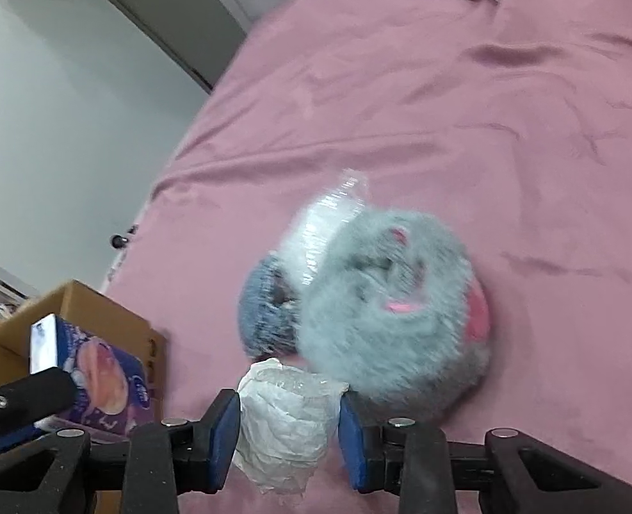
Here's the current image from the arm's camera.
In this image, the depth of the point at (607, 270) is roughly 0.177 m.
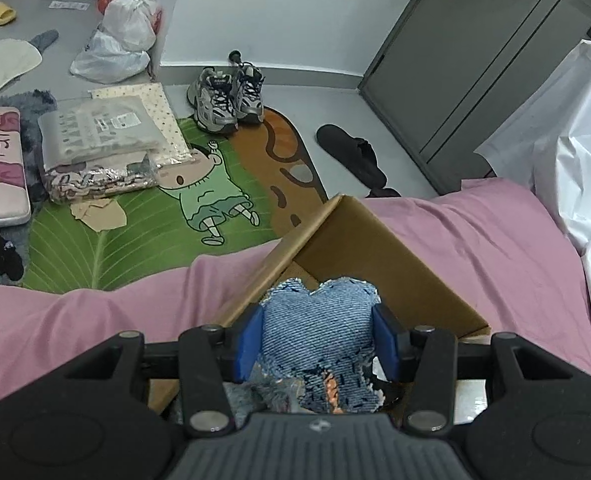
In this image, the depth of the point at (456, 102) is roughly 1.216 m.
